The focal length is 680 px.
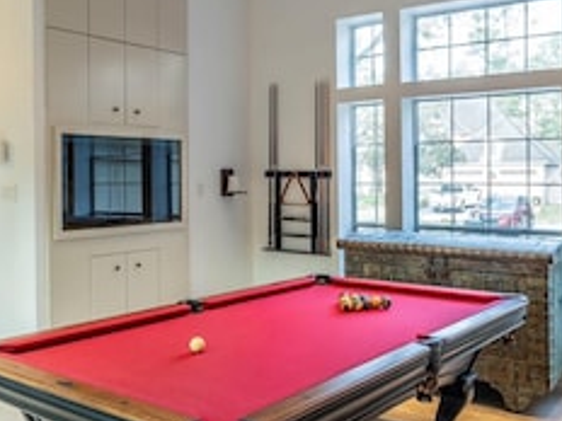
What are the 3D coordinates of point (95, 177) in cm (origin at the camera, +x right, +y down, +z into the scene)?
(-130, -23, 467)

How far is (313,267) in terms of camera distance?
5756 millimetres

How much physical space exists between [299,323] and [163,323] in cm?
59

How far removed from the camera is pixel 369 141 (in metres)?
5.64

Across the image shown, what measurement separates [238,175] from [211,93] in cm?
76

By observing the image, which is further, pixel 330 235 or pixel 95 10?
pixel 330 235

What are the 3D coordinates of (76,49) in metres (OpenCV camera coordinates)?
(-1.40, -1.10, 4.51)

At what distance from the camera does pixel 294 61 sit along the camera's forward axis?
5.78 m

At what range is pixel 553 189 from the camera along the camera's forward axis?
482 cm

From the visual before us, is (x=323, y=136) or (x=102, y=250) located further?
(x=323, y=136)

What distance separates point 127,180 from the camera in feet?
16.1

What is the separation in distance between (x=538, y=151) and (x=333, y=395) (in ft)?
11.3

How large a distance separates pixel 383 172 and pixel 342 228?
56 centimetres

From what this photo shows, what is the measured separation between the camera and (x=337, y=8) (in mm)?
5516

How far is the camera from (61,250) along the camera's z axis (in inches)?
175

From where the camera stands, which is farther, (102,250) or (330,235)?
(330,235)

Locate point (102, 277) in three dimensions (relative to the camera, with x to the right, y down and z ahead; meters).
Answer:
(-1.26, 0.46, 4.73)

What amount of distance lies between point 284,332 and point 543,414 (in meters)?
2.05

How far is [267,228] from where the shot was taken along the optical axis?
6005 mm

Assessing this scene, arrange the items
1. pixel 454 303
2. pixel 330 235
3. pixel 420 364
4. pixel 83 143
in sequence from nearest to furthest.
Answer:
pixel 420 364 < pixel 454 303 < pixel 83 143 < pixel 330 235

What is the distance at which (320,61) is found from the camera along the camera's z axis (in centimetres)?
564

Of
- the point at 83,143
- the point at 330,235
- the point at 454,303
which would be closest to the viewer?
the point at 454,303

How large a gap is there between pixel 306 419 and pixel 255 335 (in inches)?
35.3
